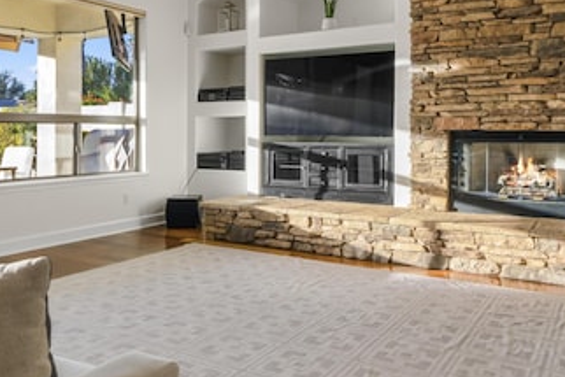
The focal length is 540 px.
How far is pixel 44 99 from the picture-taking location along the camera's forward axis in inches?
199

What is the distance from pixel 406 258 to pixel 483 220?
67 centimetres

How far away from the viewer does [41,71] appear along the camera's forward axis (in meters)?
5.04

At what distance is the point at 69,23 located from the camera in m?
5.22

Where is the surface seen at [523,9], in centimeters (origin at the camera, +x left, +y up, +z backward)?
(-192, 142, -406)

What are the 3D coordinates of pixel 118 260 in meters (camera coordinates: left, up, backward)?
(1.29, -0.55, -4.35)

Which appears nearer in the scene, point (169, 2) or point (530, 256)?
point (530, 256)

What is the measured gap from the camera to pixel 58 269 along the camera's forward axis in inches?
161

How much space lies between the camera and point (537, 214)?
4217 millimetres

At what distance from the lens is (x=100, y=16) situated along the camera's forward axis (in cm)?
541

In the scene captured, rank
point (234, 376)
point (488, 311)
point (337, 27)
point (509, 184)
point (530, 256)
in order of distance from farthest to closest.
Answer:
point (337, 27)
point (509, 184)
point (530, 256)
point (488, 311)
point (234, 376)

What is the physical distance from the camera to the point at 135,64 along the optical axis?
577 cm

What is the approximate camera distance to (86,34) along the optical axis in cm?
537

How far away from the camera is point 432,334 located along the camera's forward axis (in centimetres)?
274

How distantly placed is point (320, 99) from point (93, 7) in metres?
2.44

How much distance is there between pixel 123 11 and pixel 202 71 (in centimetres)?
111

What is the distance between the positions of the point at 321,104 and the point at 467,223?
1911 millimetres

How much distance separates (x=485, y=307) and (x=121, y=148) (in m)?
4.09

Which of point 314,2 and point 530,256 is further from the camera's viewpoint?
point 314,2

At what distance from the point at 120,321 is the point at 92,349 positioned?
36 centimetres

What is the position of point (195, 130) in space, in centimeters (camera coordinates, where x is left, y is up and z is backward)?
(100, 69, -624)

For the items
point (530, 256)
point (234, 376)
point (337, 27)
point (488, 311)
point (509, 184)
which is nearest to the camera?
point (234, 376)

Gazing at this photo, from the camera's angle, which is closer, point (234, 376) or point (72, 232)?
point (234, 376)
